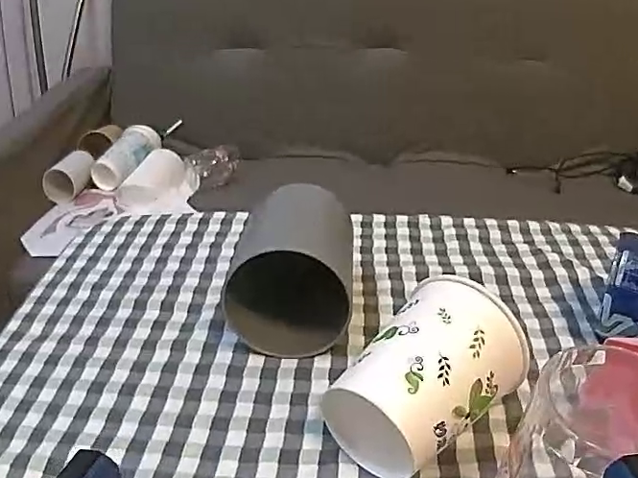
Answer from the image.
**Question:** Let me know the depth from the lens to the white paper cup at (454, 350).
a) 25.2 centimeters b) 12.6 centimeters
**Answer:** a

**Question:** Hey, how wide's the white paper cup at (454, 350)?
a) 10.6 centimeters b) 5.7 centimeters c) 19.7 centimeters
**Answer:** b

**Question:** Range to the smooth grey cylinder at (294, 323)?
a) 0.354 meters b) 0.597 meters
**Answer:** a

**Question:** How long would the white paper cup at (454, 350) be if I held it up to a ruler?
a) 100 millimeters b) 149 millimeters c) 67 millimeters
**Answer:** a

